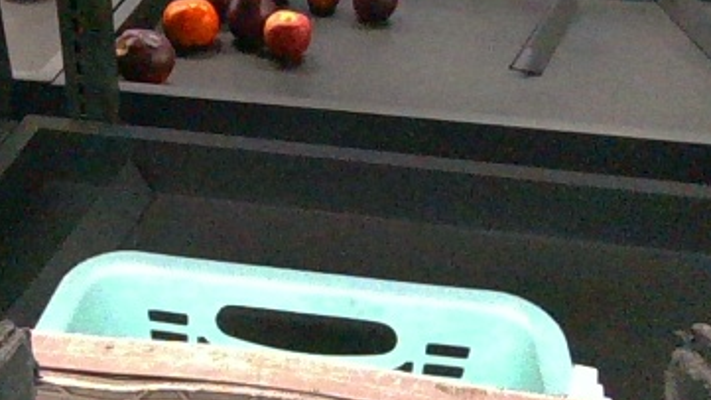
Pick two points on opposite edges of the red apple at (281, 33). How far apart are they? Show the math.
Real span ≈ 7.8 cm
Endpoints: (264, 28), (309, 43)
Apparent span = √((309 - 264)² + (43 - 28)²) = 47 px
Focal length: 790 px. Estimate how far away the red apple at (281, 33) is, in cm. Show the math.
Depth = focal length · real span / apparent span = 790 · 7.8 / 47 = 131.1 cm
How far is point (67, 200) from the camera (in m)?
0.879
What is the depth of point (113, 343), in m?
0.262
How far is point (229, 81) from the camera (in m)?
1.214
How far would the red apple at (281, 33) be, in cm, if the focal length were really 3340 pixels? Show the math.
Depth = focal length · real span / apparent span = 3340 · 7.8 / 47 = 554.3 cm
